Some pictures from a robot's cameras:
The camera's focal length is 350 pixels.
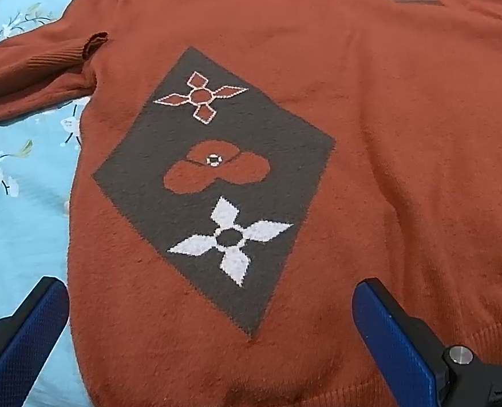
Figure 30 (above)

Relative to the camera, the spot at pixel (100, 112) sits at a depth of 0.262 m.
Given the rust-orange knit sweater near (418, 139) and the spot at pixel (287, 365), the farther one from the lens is the rust-orange knit sweater near (418, 139).
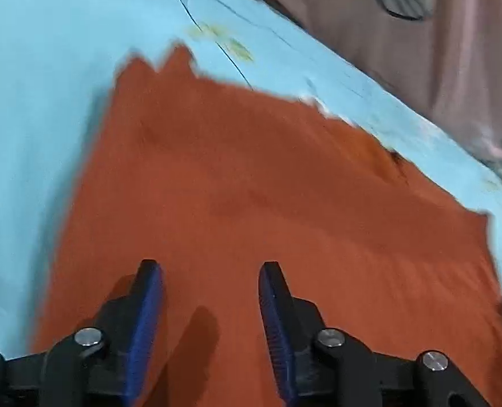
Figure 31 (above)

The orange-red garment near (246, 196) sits 0.186 m from the camera.
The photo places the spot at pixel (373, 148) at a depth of 0.304 m.
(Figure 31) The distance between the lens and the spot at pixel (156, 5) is 0.248 m.
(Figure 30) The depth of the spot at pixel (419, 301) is 0.187 m.
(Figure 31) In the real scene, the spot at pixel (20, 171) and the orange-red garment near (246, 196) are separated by 0.115 m, point to point.
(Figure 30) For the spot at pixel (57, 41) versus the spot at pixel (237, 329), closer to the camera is the spot at pixel (237, 329).
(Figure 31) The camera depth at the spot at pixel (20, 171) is 0.138 m.
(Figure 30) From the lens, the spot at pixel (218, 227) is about 0.213 m away.
